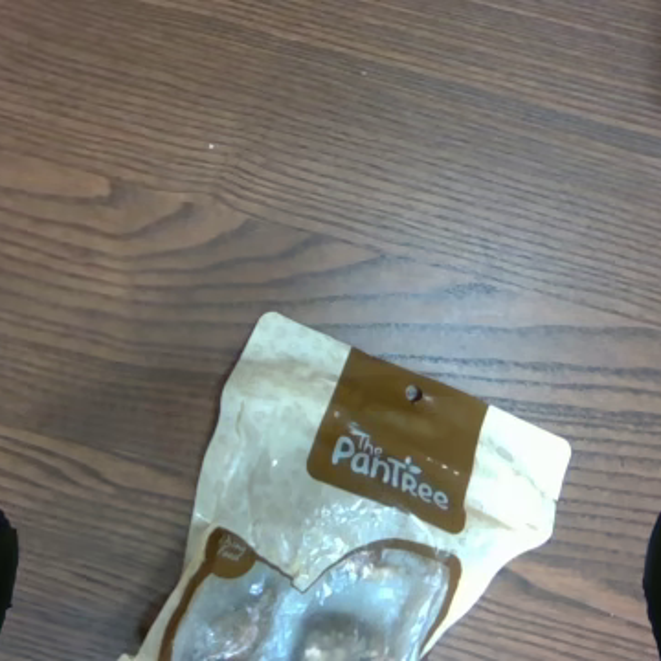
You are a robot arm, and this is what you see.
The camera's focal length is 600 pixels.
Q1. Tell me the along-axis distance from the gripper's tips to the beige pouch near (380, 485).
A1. About 12.3 centimeters

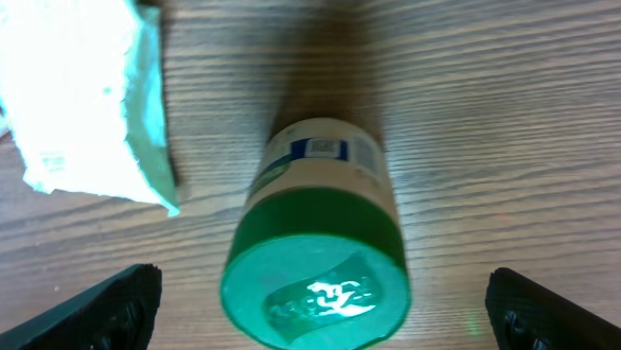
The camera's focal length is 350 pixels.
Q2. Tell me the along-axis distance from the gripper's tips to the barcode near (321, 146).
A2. About 5.8 centimeters

